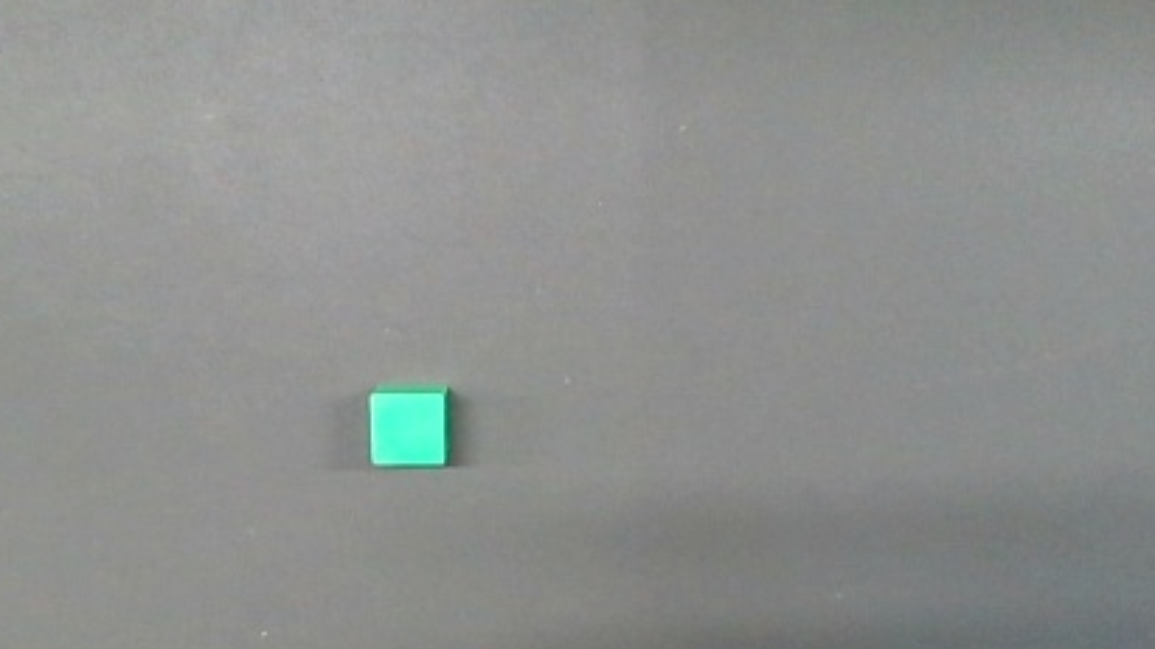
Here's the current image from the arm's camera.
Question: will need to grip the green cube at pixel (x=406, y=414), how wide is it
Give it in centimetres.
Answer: 3.9 centimetres.

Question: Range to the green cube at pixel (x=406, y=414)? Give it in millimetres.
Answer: 533 millimetres.

